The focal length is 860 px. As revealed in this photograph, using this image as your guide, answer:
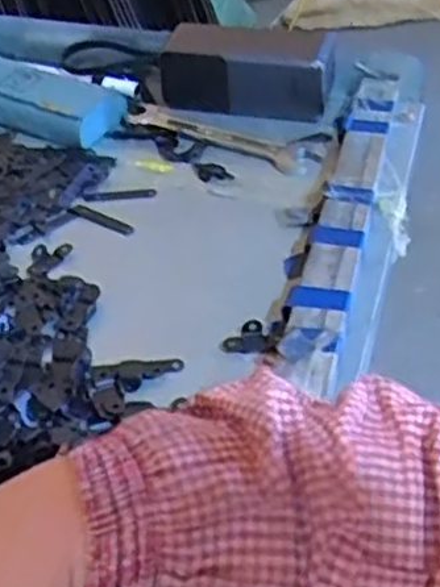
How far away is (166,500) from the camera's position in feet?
0.996

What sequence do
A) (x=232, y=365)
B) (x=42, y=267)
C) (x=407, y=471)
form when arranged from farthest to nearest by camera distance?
(x=42, y=267) > (x=232, y=365) > (x=407, y=471)

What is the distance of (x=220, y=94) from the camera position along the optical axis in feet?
2.176

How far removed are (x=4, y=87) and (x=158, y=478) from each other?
1.438 ft

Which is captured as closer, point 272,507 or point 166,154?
point 272,507

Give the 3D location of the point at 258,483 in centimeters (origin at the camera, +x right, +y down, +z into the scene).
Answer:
(1.4, 6.7, 31.1)

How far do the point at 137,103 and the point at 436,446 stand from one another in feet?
1.366

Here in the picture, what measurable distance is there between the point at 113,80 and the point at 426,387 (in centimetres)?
145.7

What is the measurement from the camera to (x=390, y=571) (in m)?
0.327

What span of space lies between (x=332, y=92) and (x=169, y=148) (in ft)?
0.474

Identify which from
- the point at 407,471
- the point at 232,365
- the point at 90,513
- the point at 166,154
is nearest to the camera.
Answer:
the point at 90,513

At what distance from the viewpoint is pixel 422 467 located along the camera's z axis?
34.1 centimetres

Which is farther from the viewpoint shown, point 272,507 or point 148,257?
point 148,257

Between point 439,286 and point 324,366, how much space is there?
1355mm

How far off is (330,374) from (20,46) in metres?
0.459

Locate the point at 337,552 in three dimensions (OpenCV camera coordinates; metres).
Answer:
(0.042, 0.091, 0.316)

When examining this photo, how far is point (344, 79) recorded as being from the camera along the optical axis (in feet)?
2.161

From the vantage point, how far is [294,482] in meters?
0.317

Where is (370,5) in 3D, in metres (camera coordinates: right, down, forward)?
(0.450, -0.856, 2.488)

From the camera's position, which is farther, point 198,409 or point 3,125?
point 3,125

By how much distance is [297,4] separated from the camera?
2.377 metres

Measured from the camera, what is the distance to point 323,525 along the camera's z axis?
309mm

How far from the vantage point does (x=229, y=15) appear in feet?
6.251
